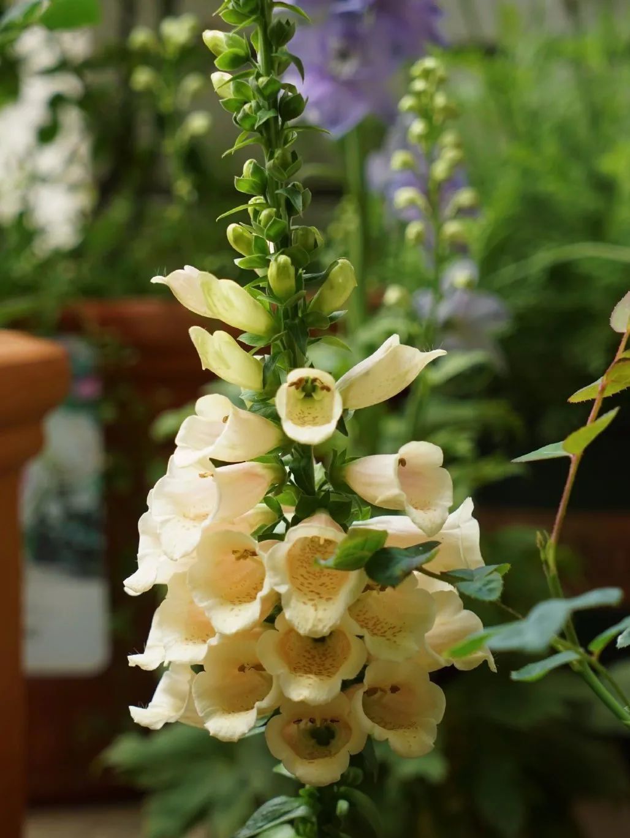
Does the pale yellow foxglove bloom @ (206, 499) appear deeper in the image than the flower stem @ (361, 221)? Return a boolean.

False

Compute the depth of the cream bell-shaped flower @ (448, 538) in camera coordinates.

Approximately 51.6 cm

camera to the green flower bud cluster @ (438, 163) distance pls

Approximately 95.4 cm

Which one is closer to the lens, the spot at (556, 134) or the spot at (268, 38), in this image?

The spot at (268, 38)

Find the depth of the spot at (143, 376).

Approximately 115.5 cm

